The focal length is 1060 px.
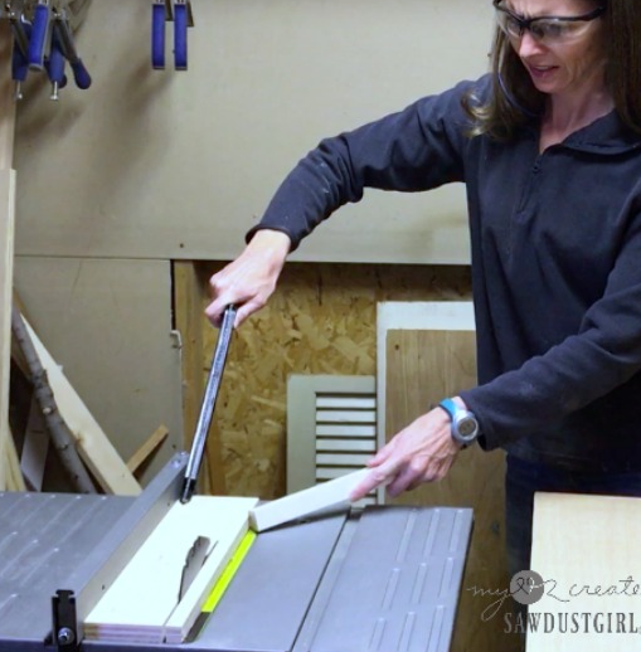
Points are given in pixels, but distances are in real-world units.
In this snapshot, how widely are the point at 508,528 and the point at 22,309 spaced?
1253 mm

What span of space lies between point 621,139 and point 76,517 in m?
0.86

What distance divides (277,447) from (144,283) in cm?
49

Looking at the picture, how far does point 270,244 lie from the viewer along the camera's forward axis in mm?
1543

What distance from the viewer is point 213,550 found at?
3.93 ft

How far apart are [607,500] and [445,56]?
3.76 feet

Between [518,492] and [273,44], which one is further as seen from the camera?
[273,44]

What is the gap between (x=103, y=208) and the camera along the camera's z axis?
233 centimetres

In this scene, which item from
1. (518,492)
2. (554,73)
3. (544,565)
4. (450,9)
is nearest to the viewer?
(544,565)

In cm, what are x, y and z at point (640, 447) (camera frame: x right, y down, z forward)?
(45, 17, 150)

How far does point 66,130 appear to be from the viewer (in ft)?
7.56

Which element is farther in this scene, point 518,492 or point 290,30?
point 290,30

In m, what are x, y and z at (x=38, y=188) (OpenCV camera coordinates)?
(-0.63, -0.31, 2.34)

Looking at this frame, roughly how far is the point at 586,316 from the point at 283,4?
1.14m

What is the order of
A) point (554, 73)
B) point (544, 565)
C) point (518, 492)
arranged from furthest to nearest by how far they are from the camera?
point (518, 492)
point (554, 73)
point (544, 565)

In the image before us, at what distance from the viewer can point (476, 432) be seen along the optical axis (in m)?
1.32

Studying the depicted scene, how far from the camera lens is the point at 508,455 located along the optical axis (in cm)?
168

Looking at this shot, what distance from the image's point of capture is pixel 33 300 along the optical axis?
240 centimetres

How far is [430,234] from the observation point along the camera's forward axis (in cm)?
225

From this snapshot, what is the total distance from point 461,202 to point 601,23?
2.92ft

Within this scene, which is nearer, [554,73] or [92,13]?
[554,73]

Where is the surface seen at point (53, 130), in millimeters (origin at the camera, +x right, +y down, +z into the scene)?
(-586, -430, 2309)

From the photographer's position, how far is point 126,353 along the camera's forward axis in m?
2.42
